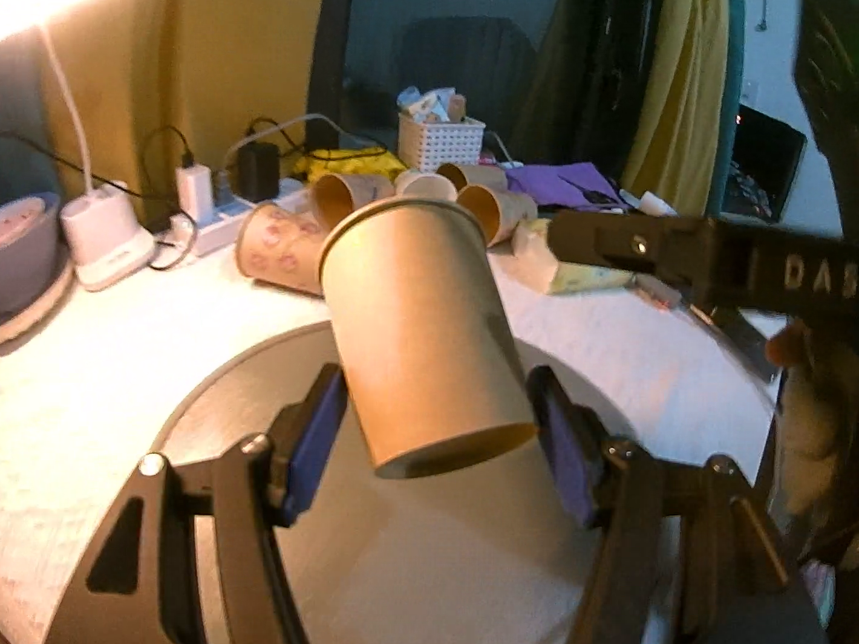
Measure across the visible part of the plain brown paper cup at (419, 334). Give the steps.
Physical span ≈ 5.3 cm
Edge pixels: (340, 358), (503, 310)
Apparent span = √((503 - 340)² + (358 - 310)²) = 170 px
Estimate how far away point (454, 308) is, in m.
0.107
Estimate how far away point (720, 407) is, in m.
0.239
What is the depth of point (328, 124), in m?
0.505
